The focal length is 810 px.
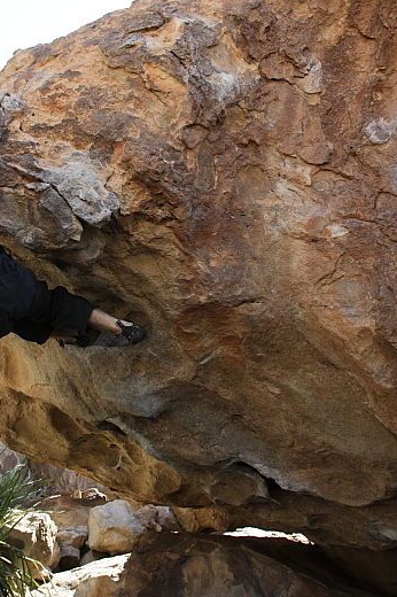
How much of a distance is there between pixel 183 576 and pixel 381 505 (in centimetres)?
158

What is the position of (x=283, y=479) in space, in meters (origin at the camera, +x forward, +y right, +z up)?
(3.99, 0.41, -0.88)

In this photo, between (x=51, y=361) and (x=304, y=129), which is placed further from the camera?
(x=51, y=361)

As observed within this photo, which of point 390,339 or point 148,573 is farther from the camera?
point 148,573

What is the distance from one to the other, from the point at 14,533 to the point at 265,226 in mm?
4361

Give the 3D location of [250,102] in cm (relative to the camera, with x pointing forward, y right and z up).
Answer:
(346, 22, 84)

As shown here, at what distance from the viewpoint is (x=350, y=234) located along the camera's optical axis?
3.34 metres

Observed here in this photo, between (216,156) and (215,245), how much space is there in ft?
1.22

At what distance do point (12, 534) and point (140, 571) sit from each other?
188 centimetres

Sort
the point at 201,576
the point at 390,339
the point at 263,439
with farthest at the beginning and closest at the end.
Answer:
the point at 201,576 → the point at 263,439 → the point at 390,339

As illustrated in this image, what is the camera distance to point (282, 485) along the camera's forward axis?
13.2 ft

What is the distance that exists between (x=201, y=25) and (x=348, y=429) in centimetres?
190

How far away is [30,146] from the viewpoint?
130 inches

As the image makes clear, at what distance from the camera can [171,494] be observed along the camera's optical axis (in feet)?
16.3

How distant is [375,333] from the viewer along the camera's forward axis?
3283 mm

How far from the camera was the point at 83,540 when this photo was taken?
7.58m

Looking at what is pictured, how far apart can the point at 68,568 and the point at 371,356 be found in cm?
484

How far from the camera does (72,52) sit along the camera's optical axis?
11.9ft

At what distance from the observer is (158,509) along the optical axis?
7.01 metres

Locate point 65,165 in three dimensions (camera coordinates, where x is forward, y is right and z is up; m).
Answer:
(3.27, -0.54, 0.54)

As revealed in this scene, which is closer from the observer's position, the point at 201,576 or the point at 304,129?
the point at 304,129

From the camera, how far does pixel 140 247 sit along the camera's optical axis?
343 centimetres

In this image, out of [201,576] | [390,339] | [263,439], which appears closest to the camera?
[390,339]
